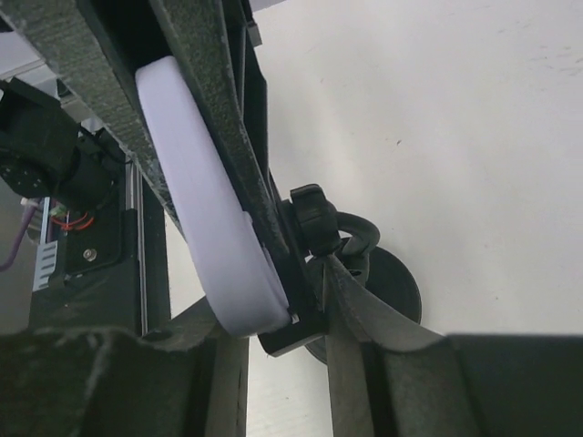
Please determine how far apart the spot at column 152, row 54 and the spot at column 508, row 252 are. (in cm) 31.7
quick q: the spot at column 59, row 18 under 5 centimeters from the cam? no
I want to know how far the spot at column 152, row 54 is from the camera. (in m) 0.091
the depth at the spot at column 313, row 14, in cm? 48.8
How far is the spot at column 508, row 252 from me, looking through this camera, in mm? 306
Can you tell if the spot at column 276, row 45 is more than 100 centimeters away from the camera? no
